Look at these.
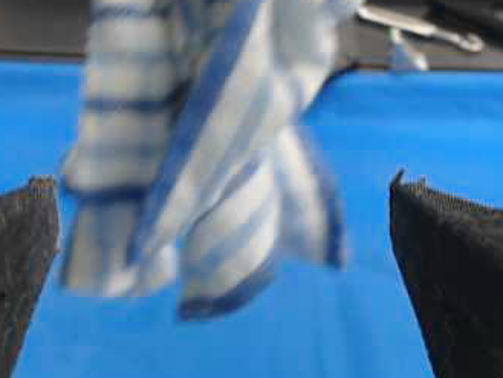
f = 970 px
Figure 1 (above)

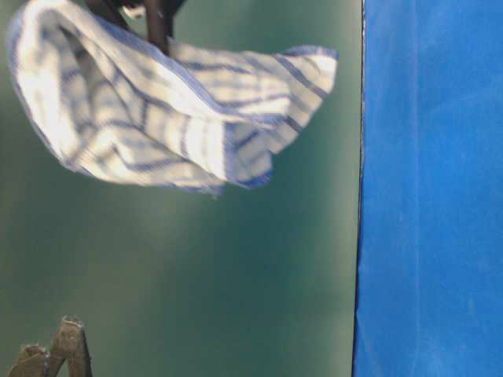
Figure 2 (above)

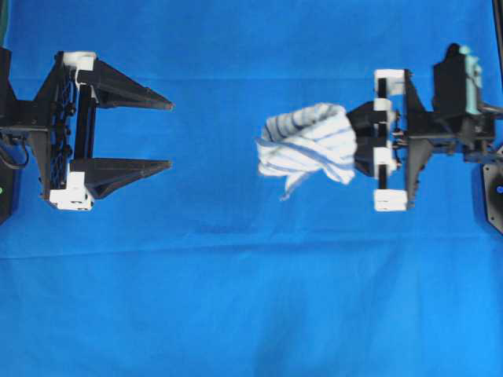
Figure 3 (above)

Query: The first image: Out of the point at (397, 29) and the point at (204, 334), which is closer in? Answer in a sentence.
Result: Looking at the point at (397, 29) and the point at (204, 334), the camera sits closer to the point at (204, 334).
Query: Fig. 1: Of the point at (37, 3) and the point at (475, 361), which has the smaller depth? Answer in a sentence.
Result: Comparing the point at (37, 3) and the point at (475, 361), the smaller distance from the camera belongs to the point at (475, 361).
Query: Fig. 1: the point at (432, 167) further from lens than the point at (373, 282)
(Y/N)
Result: Y
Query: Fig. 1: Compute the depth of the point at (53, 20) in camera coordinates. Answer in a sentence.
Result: From the lens, the point at (53, 20) is about 808 mm away.
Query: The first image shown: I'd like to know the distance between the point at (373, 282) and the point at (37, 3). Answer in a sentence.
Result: A straight line from the point at (373, 282) to the point at (37, 3) would be 424 mm long.
